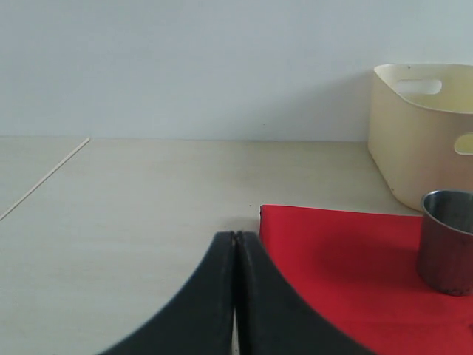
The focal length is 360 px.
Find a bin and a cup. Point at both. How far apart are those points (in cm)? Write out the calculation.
Bin: pixel (422, 133), depth ≈ 44.3 cm
Cup: pixel (447, 239), depth ≈ 33.0 cm
Offset in the image plane ≈ 11.0 cm
Depth offset = 44.3 - 33.0 = 11.3 cm
Distance = √(offset in the image plane² + depth offset²) = √(11.0² + 11.3²) = 15.8 cm
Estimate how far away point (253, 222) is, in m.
0.472
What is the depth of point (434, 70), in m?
0.618
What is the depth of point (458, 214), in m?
0.389
